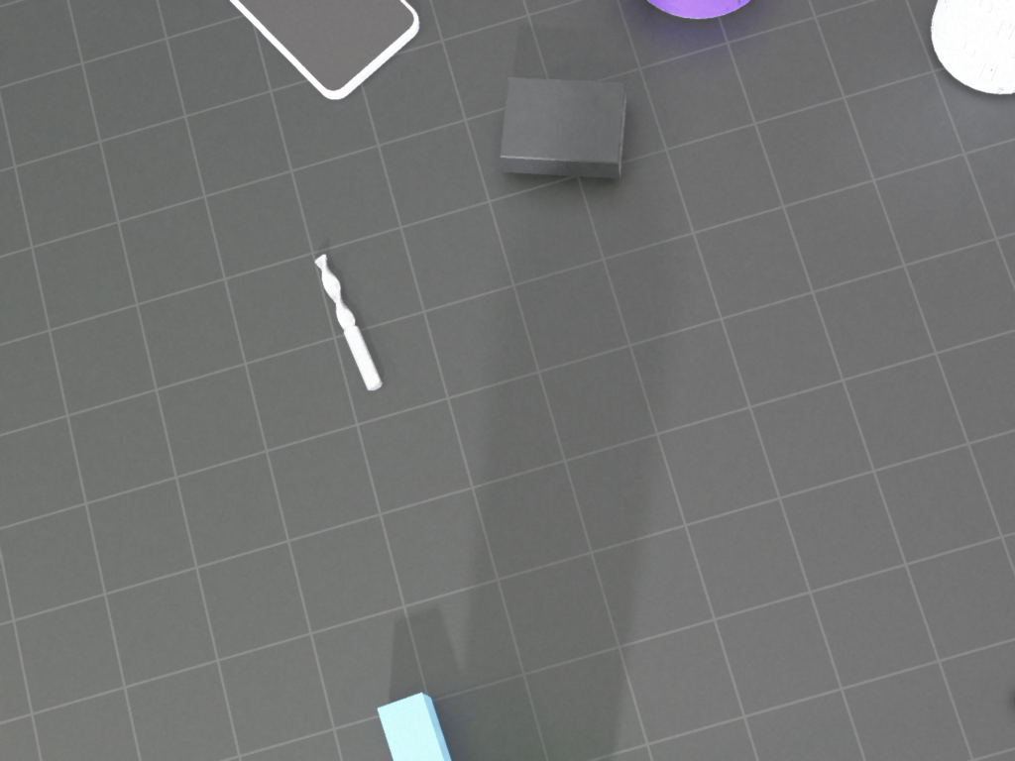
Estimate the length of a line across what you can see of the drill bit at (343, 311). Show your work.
Actual span ~ 8.1 cm
Endpoints: (320, 257), (376, 388)
Apparent span = sqrt((376 - 320)**2 + (388 - 257)**2) = 142 px
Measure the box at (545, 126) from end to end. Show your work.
Actual span ~ 6.4 cm
Endpoints: (503, 124), (622, 130)
Apparent span = sqrt((622 - 503)**2 + (130 - 124)**2) = 119 px
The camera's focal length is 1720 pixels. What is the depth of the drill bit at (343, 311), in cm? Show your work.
Distance from the camera = focal length * actual span / apparent span = 1720 * 8.1 / 142 = 98.1 cm
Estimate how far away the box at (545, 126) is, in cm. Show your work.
Distance from the camera = focal length * actual span / apparent span = 1720 * 6.4 / 119 = 92.5 cm
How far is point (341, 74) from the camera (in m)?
0.966
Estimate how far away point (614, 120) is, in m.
0.928
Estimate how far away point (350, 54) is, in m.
0.968
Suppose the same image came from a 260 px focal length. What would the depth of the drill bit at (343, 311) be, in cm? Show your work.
Distance from the camera = focal length * actual span / apparent span = 260 * 8.1 / 142 = 14.8 cm
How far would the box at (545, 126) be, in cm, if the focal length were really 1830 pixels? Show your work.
Distance from the camera = focal length * actual span / apparent span = 1830 * 6.4 / 119 = 98.4 cm
